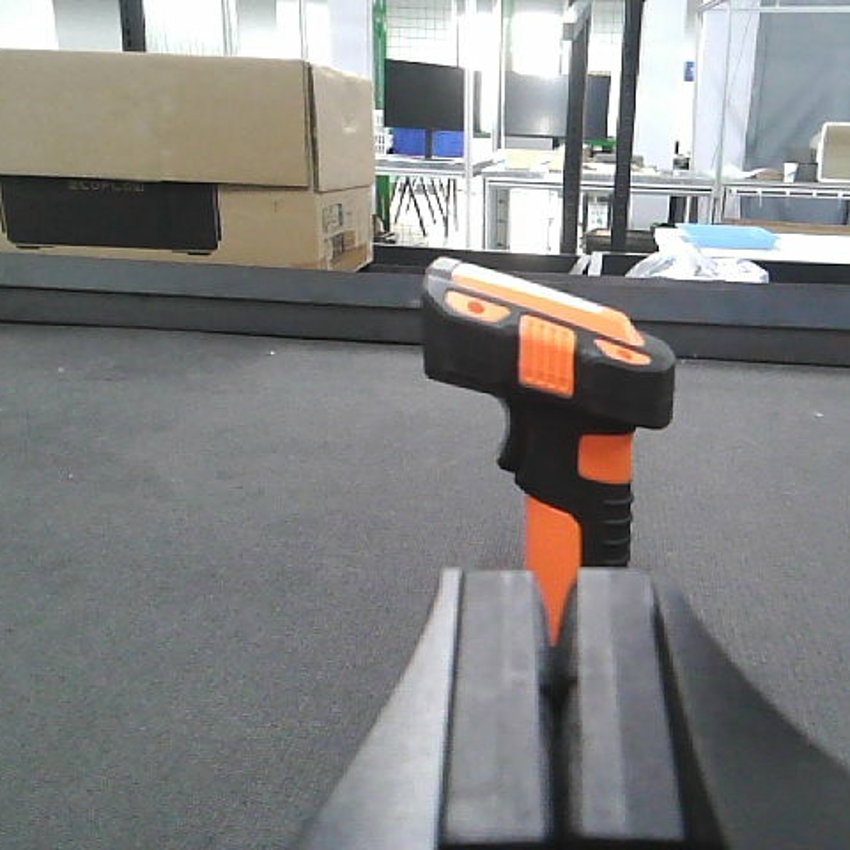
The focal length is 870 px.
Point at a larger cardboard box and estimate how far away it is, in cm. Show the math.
Position in the image: (126, 154)
Edge pixels: (175, 259), (183, 58)
Span in pixels = √((183 - 175)² + (259 - 58)²) = 201 px
Physical span ≈ 22.0 cm
Depth = focal length × physical span / span in pixels = 870 × 22.0 / 201 = 95.2 cm
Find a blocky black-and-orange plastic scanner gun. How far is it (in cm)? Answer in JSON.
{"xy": [592, 664], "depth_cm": 9.2}
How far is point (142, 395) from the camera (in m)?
0.777
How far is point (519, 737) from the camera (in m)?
0.083
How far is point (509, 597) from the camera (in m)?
0.104
